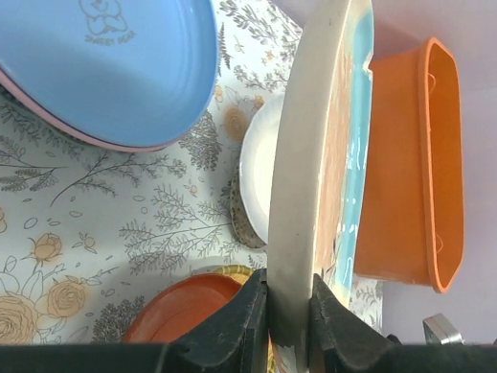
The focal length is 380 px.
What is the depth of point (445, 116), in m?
0.719
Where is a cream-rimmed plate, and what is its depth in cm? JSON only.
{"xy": [257, 158], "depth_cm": 41.4}
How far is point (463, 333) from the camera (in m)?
0.799
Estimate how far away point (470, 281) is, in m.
0.792
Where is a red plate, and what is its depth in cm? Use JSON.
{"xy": [193, 299], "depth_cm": 33.5}
